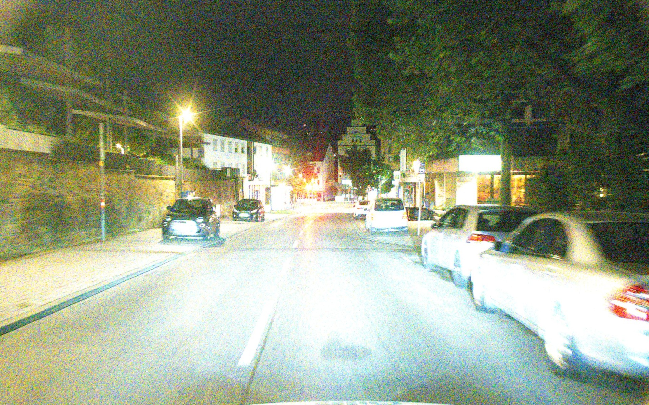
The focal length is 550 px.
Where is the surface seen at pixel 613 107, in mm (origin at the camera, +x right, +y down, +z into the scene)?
(6574, -2024, 12675)

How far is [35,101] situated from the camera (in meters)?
51.4

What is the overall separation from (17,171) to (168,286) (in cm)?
586

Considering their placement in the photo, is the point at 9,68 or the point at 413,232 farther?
the point at 413,232

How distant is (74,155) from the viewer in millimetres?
19417

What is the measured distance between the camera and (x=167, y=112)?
6858 cm

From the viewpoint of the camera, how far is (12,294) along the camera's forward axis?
332 inches

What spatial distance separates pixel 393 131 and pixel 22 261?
1535cm

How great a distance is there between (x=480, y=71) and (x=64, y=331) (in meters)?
10.4

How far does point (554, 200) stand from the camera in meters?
15.0

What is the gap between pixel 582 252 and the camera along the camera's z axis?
496 centimetres

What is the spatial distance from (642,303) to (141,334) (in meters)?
5.09

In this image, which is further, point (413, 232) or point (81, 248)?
point (413, 232)

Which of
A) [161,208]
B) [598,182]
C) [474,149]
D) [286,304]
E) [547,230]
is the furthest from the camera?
[161,208]

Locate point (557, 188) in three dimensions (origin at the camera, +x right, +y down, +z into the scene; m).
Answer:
(6.41, -0.30, 15.38)

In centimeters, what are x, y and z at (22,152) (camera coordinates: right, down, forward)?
(-749, -110, 1333)

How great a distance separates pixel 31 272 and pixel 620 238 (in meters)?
10.4

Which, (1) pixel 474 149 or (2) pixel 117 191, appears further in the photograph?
(1) pixel 474 149

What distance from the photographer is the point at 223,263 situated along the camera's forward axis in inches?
520

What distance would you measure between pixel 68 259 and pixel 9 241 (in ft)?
4.25

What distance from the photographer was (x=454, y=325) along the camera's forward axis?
22.5 feet

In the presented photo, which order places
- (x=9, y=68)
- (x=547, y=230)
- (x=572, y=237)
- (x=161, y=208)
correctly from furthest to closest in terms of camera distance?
(x=161, y=208)
(x=9, y=68)
(x=547, y=230)
(x=572, y=237)

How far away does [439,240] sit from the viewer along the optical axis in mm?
11383
